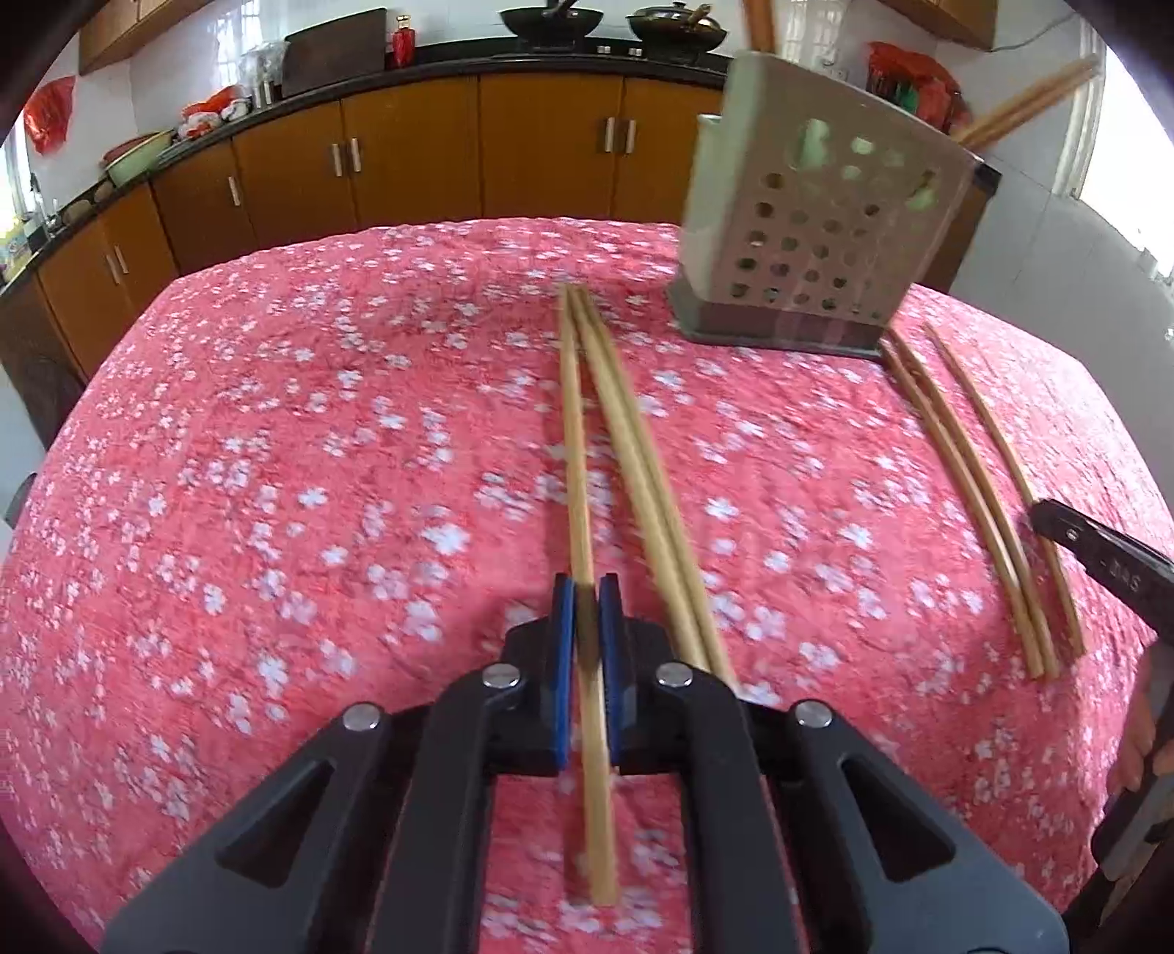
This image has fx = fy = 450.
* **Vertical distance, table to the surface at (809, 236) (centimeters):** 7
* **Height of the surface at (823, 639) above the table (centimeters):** 0
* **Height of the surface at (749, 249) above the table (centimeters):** 5
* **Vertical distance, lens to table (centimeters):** 13
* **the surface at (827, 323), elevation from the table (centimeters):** 2
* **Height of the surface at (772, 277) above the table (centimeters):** 4
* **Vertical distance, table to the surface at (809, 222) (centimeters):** 7
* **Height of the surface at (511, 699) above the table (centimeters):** 4
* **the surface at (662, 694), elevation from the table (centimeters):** 5
